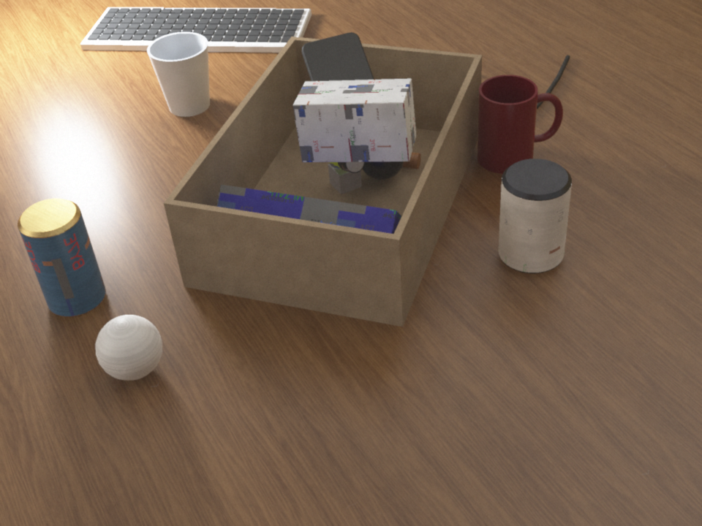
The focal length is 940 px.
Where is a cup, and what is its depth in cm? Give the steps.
Pixel: (182, 74)
Opposite edges: (177, 33), (180, 115)
Size in pixels = √((180 - 177)² + (115 - 33)²) = 82 px
Physical size ≈ 11.8 cm
Depth = focal length × physical size / size in pixels = 940 × 11.8 / 82 = 135.3 cm
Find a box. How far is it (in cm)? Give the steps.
Pixel: (355, 120)
Opposite edges: (296, 122), (415, 119)
Size in pixels = √((415 - 296)² + (122 - 119)²) = 119 px
Physical size ≈ 13.6 cm
Depth = focal length × physical size / size in pixels = 940 × 13.6 / 119 = 107.4 cm
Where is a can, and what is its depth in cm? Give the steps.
Pixel: (534, 215)
Opposite edges: (531, 273), (538, 158)
Size in pixels = √((538 - 531)² + (273 - 158)²) = 115 px
Physical size ≈ 12.7 cm
Depth = focal length × physical size / size in pixels = 940 × 12.7 / 115 = 103.8 cm
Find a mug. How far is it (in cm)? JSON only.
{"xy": [510, 121], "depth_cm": 115.0}
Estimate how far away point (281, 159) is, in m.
1.25
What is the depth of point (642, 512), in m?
0.81
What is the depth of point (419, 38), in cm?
149.2
